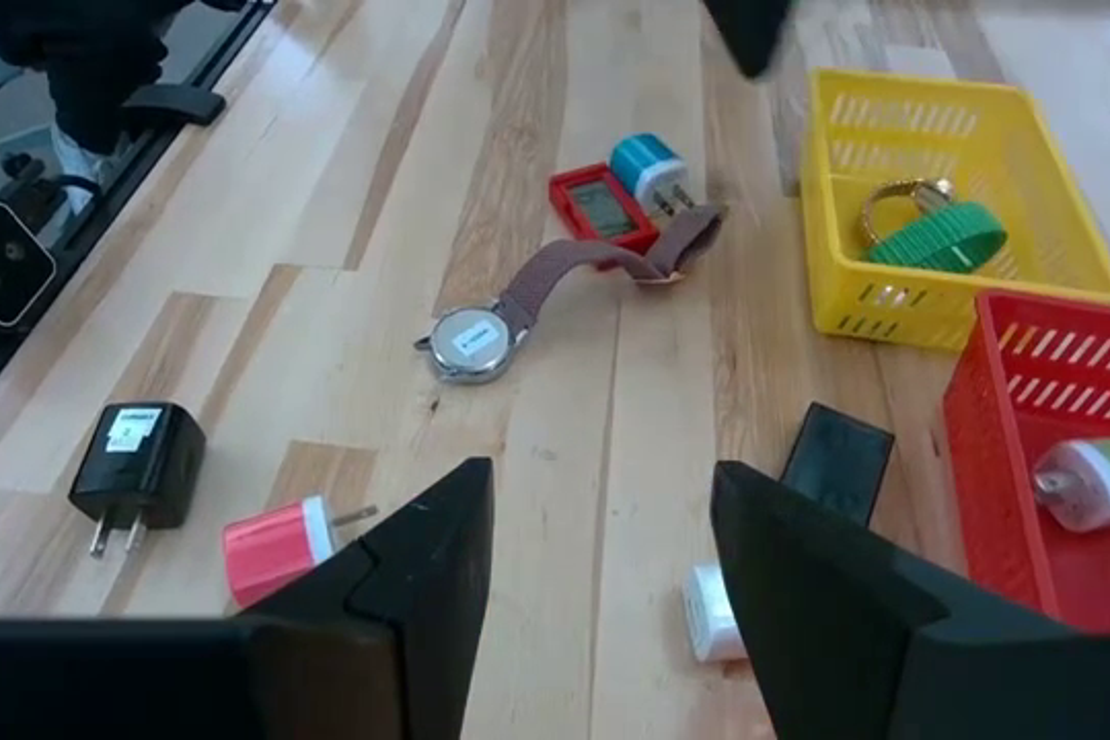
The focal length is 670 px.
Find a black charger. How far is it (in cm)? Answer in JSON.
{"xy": [136, 463], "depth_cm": 23.7}
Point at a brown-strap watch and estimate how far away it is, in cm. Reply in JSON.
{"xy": [502, 317], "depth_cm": 30.5}
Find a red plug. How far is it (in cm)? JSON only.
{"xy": [284, 543], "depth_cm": 22.2}
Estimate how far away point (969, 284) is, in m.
0.260
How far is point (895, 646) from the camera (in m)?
0.060
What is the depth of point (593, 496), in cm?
26.5
